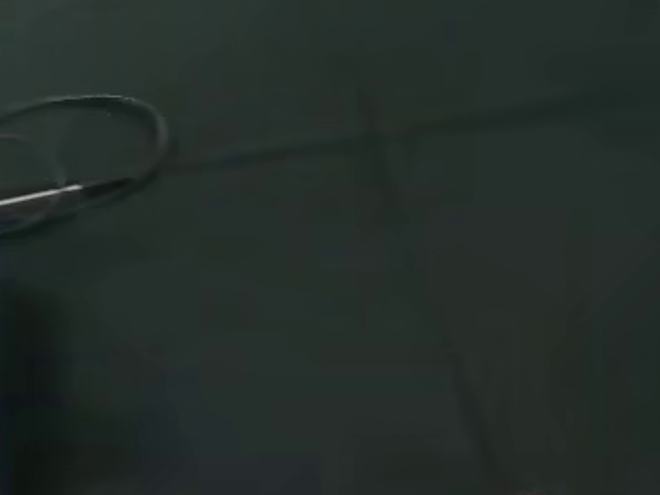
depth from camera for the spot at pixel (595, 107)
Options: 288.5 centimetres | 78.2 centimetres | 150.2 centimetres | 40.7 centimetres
78.2 centimetres
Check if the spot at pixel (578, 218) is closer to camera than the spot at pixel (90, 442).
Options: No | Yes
No
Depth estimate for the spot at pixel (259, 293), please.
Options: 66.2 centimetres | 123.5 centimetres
66.2 centimetres
